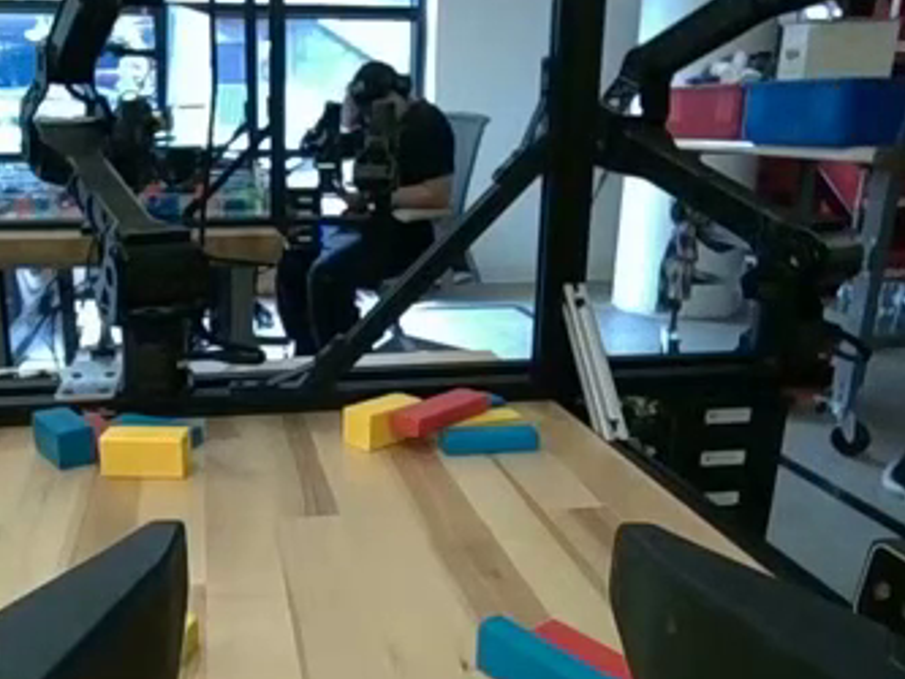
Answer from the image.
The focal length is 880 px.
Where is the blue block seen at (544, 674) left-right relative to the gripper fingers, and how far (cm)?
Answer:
Right by 8.3 centimeters.
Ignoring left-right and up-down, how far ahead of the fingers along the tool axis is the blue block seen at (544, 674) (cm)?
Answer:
22.0 centimeters.
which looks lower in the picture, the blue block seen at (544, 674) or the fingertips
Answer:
The blue block seen at (544, 674).
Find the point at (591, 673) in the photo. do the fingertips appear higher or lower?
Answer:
Higher.
